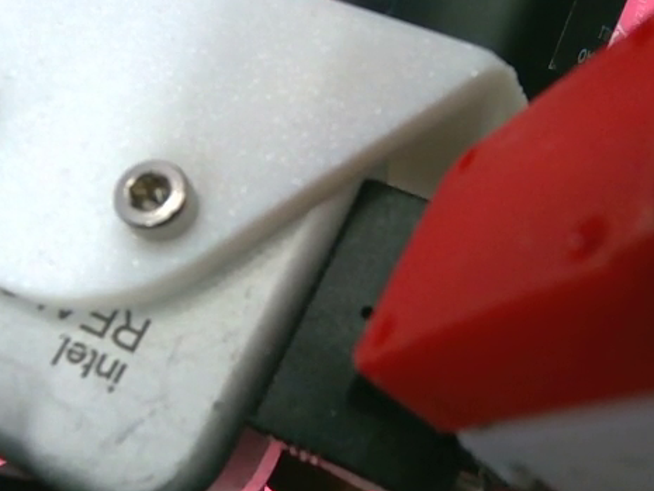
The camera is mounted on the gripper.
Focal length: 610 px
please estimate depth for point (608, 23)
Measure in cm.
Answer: Around 10.6 centimeters.
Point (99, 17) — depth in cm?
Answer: Around 5.1 centimeters.
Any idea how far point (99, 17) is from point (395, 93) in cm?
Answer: Around 2.5 centimeters.
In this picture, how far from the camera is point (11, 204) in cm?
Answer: Around 4.8 centimeters.
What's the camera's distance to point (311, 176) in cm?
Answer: Around 4.7 centimeters.
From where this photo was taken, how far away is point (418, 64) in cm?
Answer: Around 4.9 centimeters.
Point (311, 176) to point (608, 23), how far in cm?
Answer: Around 8.6 centimeters.
